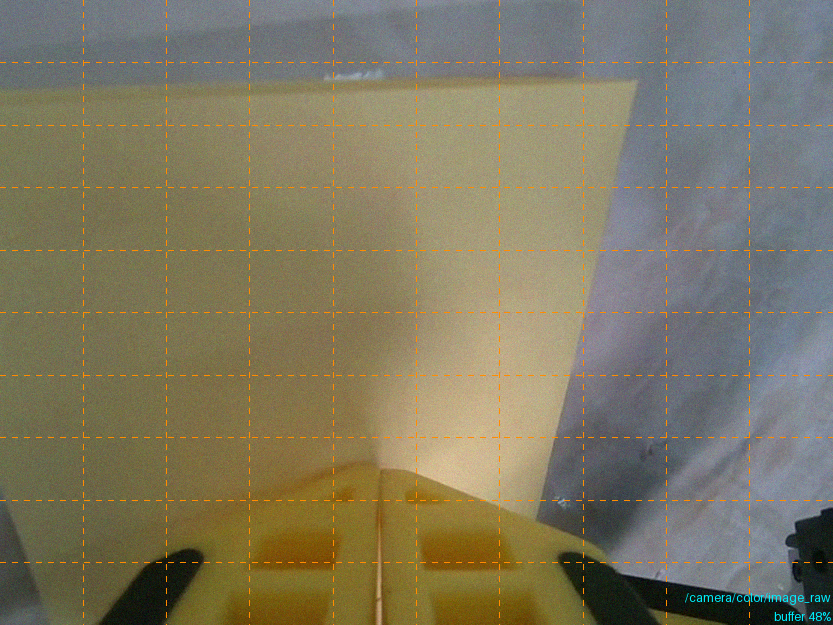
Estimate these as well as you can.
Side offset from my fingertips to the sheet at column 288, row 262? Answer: Left: 13 millimeters
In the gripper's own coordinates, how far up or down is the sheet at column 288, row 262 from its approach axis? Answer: Up: 44 millimeters
